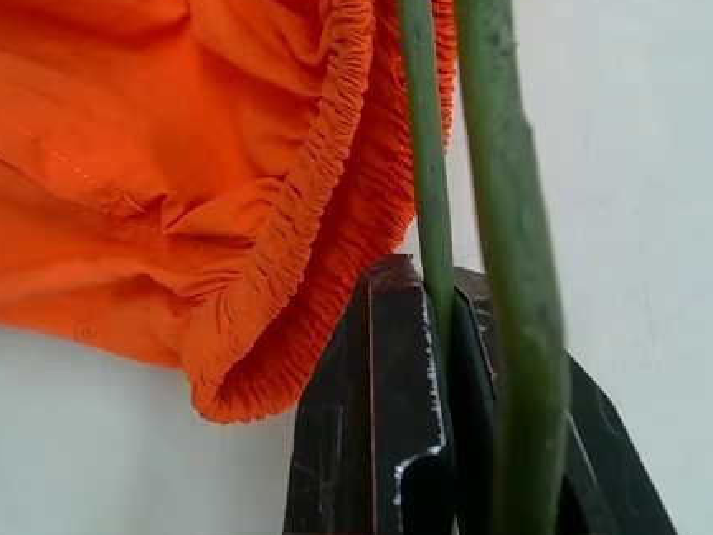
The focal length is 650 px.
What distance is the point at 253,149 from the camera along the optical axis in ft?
0.471

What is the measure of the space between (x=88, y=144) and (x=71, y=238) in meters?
0.021

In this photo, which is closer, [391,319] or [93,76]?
[391,319]

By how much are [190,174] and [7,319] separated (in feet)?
0.163

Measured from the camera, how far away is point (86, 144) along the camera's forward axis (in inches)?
5.64

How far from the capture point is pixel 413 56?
77 millimetres

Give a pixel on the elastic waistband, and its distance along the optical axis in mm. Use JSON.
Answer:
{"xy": [312, 194], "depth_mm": 110}

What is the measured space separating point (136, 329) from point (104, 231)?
0.022 meters

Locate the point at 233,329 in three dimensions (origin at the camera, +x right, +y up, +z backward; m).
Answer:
(-0.023, -0.011, -0.123)

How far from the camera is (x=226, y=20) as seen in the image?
14.7 centimetres

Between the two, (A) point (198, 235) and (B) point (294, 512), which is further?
(A) point (198, 235)

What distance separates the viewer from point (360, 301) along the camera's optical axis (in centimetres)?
7.6

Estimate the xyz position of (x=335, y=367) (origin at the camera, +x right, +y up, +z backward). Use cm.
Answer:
(-0.2, -1.1, -7.0)

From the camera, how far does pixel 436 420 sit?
63 mm

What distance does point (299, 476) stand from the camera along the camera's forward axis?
0.062m

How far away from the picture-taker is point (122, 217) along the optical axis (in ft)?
0.464

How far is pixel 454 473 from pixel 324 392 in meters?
0.015
